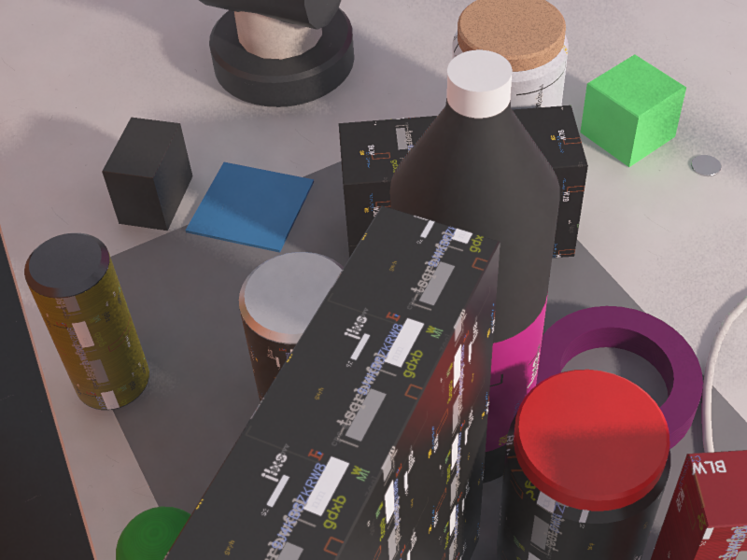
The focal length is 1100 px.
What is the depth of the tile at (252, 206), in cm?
93.8
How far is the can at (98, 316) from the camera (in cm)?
68.4
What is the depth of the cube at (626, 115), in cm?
86.2
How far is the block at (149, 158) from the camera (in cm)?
88.2
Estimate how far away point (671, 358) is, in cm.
74.8
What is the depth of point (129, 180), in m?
0.840
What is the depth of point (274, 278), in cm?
69.6
